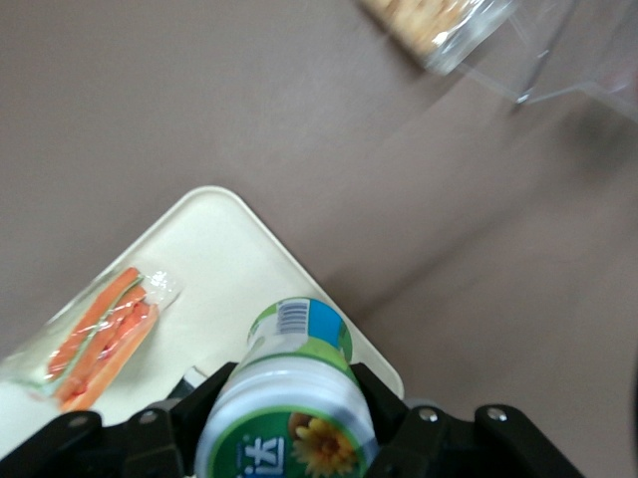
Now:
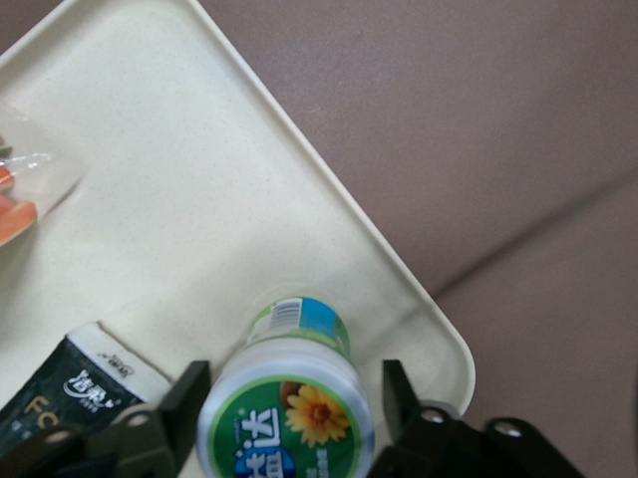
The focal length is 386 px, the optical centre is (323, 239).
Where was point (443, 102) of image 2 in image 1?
[379, 240]
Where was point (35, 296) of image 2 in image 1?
[159, 353]
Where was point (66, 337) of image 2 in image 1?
[182, 378]
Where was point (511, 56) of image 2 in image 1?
[416, 214]
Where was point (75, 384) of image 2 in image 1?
hidden
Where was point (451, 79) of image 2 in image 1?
[382, 228]
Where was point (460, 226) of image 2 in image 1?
[392, 307]
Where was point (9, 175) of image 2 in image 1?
[144, 291]
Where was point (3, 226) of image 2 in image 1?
[148, 322]
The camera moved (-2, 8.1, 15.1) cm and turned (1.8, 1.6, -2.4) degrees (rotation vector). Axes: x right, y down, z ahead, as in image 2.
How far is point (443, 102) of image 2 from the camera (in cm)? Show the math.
In image 1: (379, 240)
Lens distortion: small
Corrected for the turn = (379, 240) rotated by (-1.8, -1.6, 2.4) degrees = (368, 254)
Disparity in y = 254 - 102 = 152 px
Pixels from centre = 254 - 239 = 15 px
Depth = (focal length * move down - pixels from centre * move ahead) / disparity = (386 * 8.1 - 15 * 15.1) / 152 = (3126.6 - 226.5) / 152 = 2900.1 / 152 = 19.1 cm
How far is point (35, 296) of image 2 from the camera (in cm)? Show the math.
In image 1: (159, 353)
Lens distortion: small
Corrected for the turn = (159, 353) rotated by (-1.8, -1.6, 2.4) degrees = (139, 360)
Disparity in x = 139 - 35 = 104 px
Pixels from centre = 139 - 323 = -184 px
Depth = (focal length * move right - pixels from centre * move ahead) / disparity = (386 * (-2) - (-184) * 15.1) / 104 = (-772 - (-2778.4)) / 104 = 2006.4 / 104 = 19.3 cm
